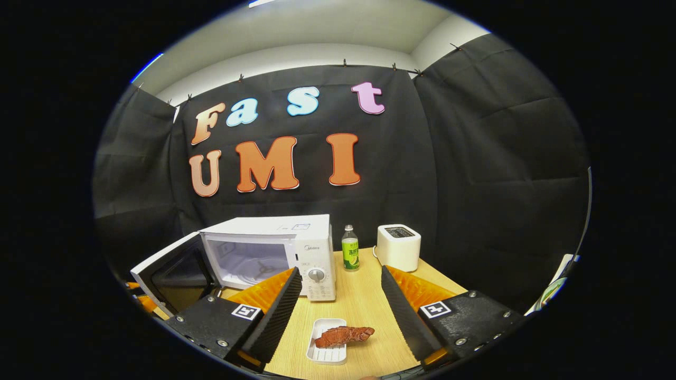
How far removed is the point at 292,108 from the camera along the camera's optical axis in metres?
0.820

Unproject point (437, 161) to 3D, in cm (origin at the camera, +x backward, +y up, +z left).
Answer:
(-90.0, 22.9, -60.5)

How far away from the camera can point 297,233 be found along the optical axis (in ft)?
1.328

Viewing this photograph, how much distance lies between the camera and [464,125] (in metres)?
0.651

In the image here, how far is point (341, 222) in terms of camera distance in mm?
859

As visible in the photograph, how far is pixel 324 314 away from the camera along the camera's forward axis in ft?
1.100

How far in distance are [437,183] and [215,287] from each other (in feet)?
4.054

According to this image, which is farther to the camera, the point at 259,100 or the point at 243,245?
the point at 259,100

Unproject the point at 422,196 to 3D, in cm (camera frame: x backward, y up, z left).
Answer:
(-88.1, -1.7, -47.1)

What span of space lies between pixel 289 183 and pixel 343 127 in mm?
440

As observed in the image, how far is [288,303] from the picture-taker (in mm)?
99

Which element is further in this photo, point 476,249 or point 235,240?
point 476,249

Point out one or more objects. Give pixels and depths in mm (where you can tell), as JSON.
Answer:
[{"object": "wooden table", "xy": [364, 306], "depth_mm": 361}, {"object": "white toaster", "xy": [398, 247], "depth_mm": 498}, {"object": "green-labelled bottle", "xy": [349, 256], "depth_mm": 580}, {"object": "white dish", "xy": [327, 351]}, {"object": "white microwave", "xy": [274, 237], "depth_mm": 397}]

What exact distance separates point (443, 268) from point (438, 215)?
39.0 cm

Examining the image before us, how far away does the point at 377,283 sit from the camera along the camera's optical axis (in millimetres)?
481

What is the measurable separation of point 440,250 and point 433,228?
0.171m

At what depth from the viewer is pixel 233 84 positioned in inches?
30.83

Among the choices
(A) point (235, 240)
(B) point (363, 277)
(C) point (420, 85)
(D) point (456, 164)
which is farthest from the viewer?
(C) point (420, 85)
